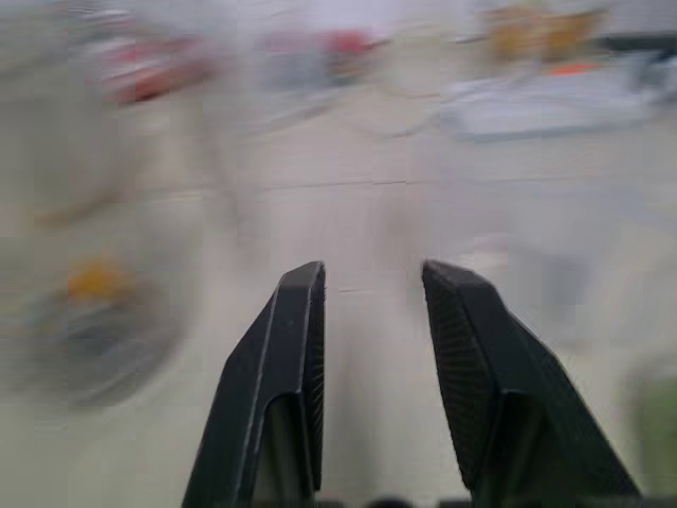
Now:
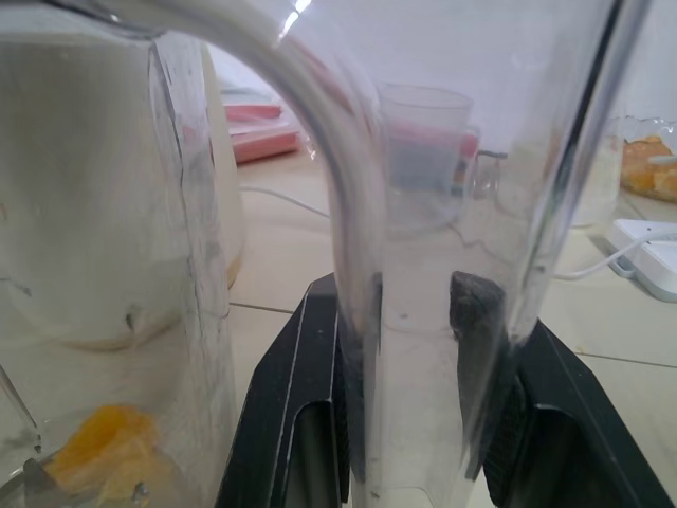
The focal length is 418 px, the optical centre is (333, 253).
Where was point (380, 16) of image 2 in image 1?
out of view
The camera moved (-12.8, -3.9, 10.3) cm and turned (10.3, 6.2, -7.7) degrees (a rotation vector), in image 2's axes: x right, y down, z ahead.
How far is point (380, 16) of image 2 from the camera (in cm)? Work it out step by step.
Match in image 1: out of view, so can't triangulate
Estimated depth ≈ 16.6 cm
